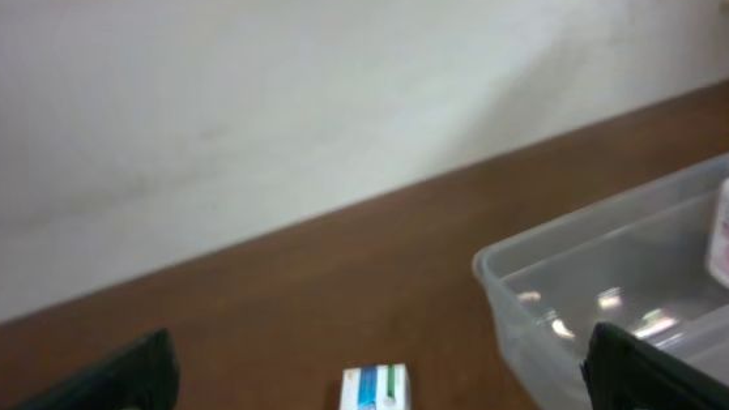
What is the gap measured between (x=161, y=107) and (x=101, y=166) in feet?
0.360

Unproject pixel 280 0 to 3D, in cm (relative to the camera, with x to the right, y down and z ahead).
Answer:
(-10.6, -25.8, 53.5)

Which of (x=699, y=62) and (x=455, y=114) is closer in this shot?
(x=455, y=114)

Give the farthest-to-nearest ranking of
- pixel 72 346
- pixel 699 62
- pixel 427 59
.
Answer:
1. pixel 699 62
2. pixel 427 59
3. pixel 72 346

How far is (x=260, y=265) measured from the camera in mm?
573

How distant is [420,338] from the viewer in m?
0.400

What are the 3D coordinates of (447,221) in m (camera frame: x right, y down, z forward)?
(0.111, 0.022, 0.562)

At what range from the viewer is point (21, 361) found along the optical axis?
1.681 feet

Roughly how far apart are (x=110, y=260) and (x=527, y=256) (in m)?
0.557

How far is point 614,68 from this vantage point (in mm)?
700

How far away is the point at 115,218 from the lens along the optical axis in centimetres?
58.9

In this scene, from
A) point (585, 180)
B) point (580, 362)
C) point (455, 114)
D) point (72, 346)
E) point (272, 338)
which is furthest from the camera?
point (455, 114)

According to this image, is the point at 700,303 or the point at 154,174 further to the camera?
the point at 154,174

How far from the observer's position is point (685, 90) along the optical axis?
0.759 meters

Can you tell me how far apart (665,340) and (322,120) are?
1.584 feet

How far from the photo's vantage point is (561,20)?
640mm

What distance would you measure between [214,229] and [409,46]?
0.386m

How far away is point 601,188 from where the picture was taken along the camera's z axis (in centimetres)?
54.7

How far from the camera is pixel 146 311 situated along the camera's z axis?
1.774 feet

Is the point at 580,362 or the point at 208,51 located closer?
the point at 580,362

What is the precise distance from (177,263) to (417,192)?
37.1 centimetres

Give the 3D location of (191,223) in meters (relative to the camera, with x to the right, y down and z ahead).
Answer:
(-0.247, 0.027, 0.618)

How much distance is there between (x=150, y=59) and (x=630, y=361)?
0.587 metres
